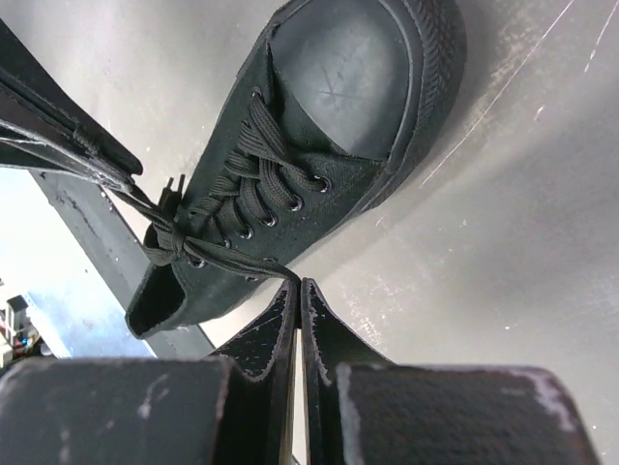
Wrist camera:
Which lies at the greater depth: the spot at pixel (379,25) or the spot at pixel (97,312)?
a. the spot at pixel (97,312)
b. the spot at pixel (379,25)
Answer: a. the spot at pixel (97,312)
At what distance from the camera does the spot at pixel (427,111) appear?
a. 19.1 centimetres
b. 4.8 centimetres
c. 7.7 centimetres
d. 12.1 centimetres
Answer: d. 12.1 centimetres
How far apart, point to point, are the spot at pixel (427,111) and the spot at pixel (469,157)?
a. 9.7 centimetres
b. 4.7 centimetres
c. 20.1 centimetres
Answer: b. 4.7 centimetres
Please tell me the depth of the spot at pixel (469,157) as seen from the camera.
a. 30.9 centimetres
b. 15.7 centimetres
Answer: b. 15.7 centimetres
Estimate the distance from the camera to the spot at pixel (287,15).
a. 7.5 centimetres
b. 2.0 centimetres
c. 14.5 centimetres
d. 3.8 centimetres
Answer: c. 14.5 centimetres
